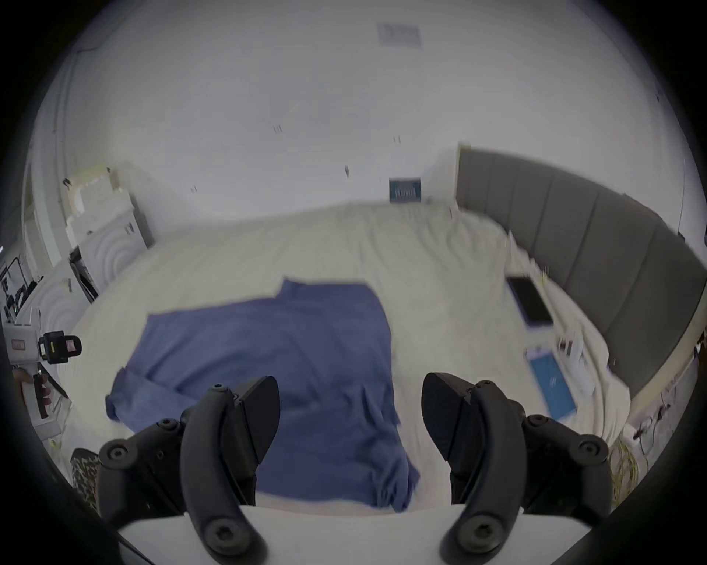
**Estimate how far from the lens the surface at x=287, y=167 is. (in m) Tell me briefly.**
The z-distance from the camera to the surface at x=287, y=167 is 0.980 m.

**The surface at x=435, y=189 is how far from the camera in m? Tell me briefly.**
Along the camera's viewing axis, the surface at x=435, y=189 is 1.054 m out.

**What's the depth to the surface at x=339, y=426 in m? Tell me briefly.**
The distance between the lens and the surface at x=339, y=426 is 0.243 m.

